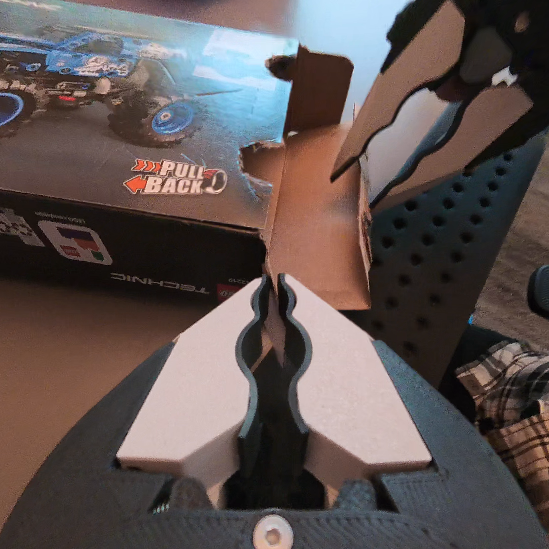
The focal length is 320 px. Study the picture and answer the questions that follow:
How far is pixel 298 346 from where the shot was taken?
0.325 feet

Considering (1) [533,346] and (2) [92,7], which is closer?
(2) [92,7]

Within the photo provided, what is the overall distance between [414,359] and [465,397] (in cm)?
15.3

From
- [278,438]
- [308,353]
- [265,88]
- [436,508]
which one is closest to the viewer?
[436,508]

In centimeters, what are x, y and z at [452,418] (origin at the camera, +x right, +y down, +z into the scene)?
(4.0, 3.3, 6.8)

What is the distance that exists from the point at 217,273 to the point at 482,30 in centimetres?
18.7

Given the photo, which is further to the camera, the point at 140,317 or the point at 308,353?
the point at 140,317

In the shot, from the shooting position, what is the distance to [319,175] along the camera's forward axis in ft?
0.812

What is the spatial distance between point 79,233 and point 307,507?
0.589 ft

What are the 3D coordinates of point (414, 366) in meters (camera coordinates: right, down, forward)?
(0.087, 0.058, 0.193)

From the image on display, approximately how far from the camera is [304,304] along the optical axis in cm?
11.1

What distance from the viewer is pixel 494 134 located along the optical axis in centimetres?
19.1

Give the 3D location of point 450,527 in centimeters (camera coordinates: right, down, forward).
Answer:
(2.9, 4.2, 4.9)

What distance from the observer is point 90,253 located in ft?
0.589

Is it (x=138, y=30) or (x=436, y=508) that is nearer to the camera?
(x=436, y=508)

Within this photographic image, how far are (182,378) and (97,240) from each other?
0.118 metres

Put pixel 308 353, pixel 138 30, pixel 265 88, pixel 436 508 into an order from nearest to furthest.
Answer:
pixel 436 508 → pixel 308 353 → pixel 265 88 → pixel 138 30

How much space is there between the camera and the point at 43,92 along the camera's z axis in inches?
7.48

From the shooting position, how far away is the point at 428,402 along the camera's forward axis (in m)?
0.073

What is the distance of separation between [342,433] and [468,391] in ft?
0.990

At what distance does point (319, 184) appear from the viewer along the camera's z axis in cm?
24.3

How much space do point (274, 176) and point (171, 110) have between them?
8.5 centimetres

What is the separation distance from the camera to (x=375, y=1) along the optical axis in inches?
17.98
